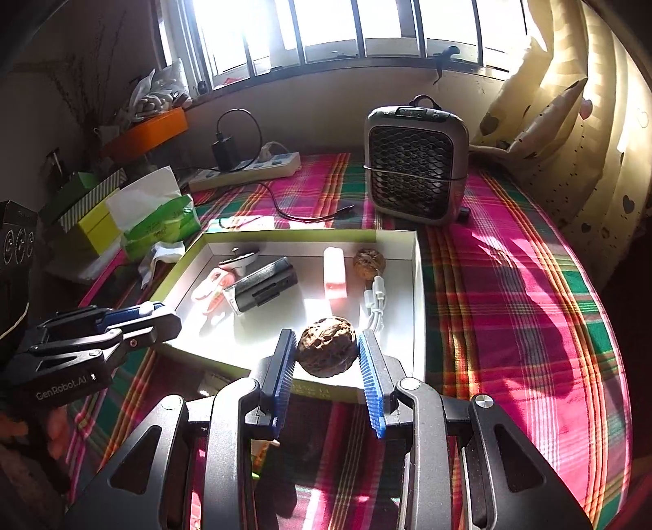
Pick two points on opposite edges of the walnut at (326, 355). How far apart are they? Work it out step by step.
Physical size ≈ 2.8 cm
Edge pixels: (321, 318), (329, 377)
Size in the image = √((329 − 321)² + (377 − 318)²) = 60 px
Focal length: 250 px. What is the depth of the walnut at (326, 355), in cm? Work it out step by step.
Distance from the camera = focal length × physical size ÷ size in the image = 250 × 2.8 ÷ 60 = 11.7 cm
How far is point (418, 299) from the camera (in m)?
0.18
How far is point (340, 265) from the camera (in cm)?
21.5
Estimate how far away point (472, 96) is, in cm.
38.3
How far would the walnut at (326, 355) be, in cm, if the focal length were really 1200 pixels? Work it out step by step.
Distance from the camera = focal length × physical size ÷ size in the image = 1200 × 2.8 ÷ 60 = 56.0 cm
